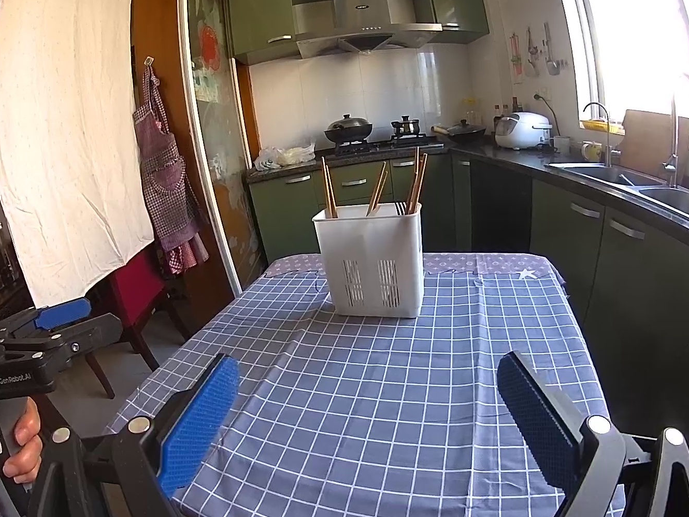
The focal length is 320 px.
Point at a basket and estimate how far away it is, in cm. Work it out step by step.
Location: (373, 263)
Edge pixels: (323, 264), (422, 259)
Size in the image = sqrt((422 - 323)^2 + (264 - 259)^2) = 99 px
Actual size ≈ 13.9 cm
Depth = focal length * actual size / size in the image = 320 * 13.9 / 99 = 44.9 cm
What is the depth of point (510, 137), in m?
1.488
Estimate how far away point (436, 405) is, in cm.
31.2
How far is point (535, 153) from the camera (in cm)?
137.5
